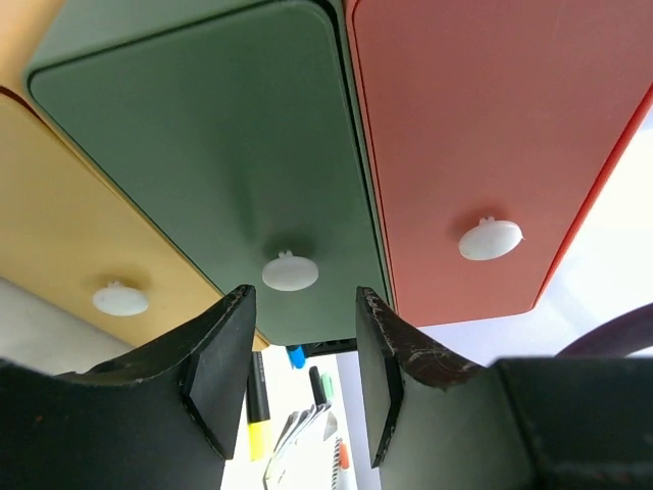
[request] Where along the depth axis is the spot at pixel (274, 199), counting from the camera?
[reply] The camera is 125 mm from the spot at pixel (274, 199).
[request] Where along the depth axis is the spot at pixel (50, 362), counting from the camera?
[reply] The camera is 173 mm from the spot at pixel (50, 362).
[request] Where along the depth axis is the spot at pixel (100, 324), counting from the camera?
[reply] The camera is 194 mm from the spot at pixel (100, 324).
